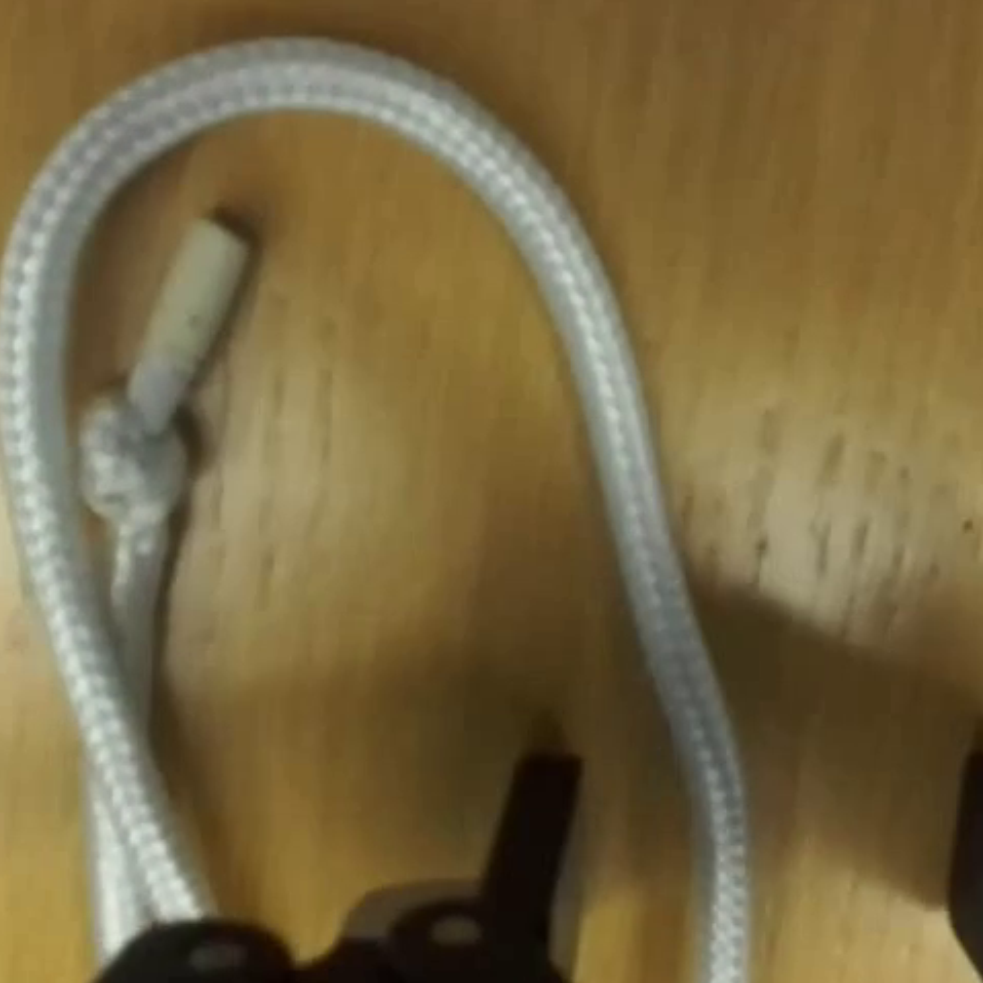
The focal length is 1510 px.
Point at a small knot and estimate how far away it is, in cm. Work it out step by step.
Position in the image: (128, 454)
Edges: (135, 415), (135, 528)
Size in pixels = 528 - 415 = 113 px
Real size ≈ 1.1 cm
Distance from the camera = focal length · real size / size in pixels = 1510 · 1.1 / 113 = 14.7 cm
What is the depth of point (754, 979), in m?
0.177
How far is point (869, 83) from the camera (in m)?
0.150
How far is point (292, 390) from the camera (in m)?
0.154
